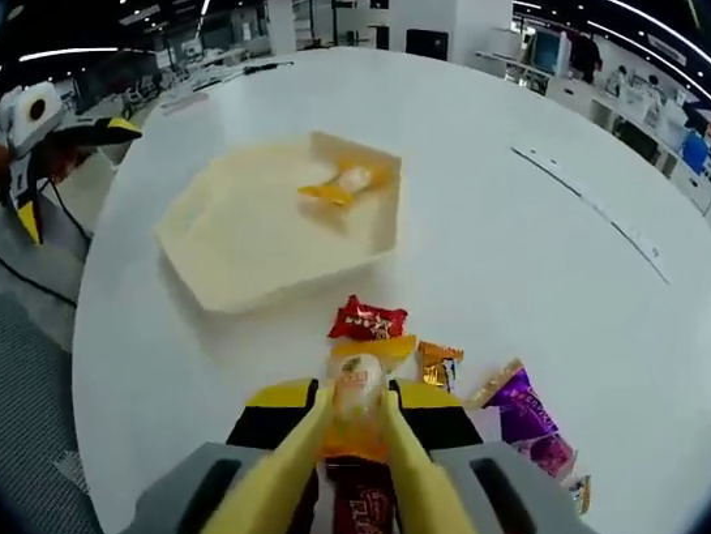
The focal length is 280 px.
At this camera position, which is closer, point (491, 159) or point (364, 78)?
point (491, 159)

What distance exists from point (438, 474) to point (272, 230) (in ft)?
0.677

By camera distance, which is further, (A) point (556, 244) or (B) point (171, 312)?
(A) point (556, 244)

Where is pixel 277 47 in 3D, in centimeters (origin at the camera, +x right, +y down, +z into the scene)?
(-170.8, -473.6, 439.8)

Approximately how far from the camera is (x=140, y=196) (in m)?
0.289

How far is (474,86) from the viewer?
23.01 inches

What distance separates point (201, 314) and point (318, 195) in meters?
0.129

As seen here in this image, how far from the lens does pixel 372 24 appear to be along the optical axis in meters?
2.647

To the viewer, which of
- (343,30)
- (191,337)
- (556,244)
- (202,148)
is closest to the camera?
(191,337)

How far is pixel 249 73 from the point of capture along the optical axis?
0.850 metres

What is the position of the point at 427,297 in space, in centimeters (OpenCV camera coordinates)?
(4.7, 2.0, 17.8)

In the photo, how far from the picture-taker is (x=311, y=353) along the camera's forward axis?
0.511 feet

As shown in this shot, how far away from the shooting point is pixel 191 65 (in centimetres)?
355.8

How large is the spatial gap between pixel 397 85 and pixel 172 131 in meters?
0.530

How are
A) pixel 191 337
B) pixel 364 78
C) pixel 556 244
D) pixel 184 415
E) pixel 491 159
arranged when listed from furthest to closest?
pixel 364 78, pixel 491 159, pixel 556 244, pixel 191 337, pixel 184 415

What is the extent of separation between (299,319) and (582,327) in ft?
0.675

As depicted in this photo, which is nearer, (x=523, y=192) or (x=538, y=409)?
(x=538, y=409)

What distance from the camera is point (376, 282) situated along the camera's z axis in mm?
187

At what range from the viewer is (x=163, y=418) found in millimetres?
123

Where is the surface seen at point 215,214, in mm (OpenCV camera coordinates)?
(-132, -49, 234)

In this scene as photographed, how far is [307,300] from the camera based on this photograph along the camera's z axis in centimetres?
17.9

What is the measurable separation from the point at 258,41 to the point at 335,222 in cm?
650.2

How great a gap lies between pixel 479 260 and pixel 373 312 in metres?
0.098
